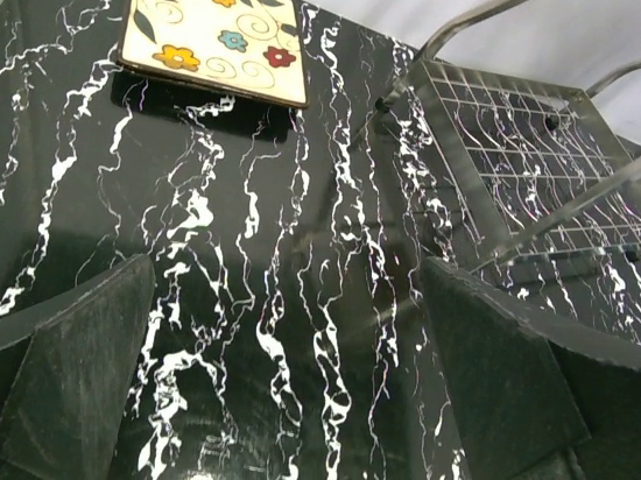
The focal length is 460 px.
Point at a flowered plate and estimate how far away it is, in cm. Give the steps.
Position in the image: (210, 30)
Edges: (129, 8), (300, 49)
Span in the image = √((300 − 129)² + (49 − 8)²) = 176 px
Actual span ≈ 20.4 cm
Depth = focal length × actual span / span in the image = 460 × 20.4 / 176 = 53.3 cm
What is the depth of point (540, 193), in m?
0.683
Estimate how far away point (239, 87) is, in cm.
49.1
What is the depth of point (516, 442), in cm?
8.7
